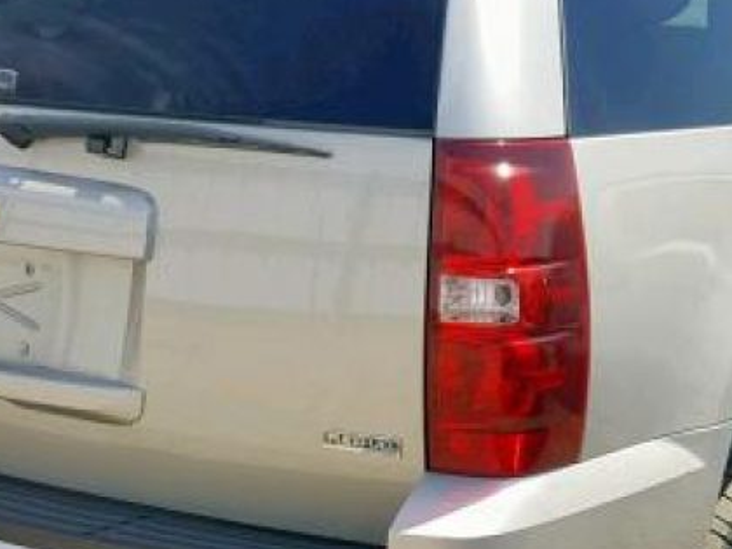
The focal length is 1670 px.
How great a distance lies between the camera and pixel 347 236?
256 centimetres

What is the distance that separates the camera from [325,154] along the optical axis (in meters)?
2.57

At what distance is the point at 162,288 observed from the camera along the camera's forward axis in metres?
2.70

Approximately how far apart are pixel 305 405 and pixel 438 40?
60 centimetres

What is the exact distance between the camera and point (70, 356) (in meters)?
2.82

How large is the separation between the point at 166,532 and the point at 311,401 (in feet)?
1.15

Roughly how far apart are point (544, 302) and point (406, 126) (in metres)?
0.34

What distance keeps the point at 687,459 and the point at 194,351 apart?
2.79 ft

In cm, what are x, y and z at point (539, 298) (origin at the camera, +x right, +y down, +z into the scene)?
(26, 4, 253)

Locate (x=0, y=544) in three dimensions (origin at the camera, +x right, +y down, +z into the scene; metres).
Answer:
(-0.61, 0.45, 2.80)

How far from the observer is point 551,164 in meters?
2.57

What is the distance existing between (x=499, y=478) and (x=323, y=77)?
681mm

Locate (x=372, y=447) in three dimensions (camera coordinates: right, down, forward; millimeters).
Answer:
(10, 267, 2593)

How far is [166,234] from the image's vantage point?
8.80 feet

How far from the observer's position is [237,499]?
9.00 feet

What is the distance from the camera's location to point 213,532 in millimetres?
2732

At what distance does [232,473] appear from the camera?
2.72 meters

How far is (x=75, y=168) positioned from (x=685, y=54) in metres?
1.10
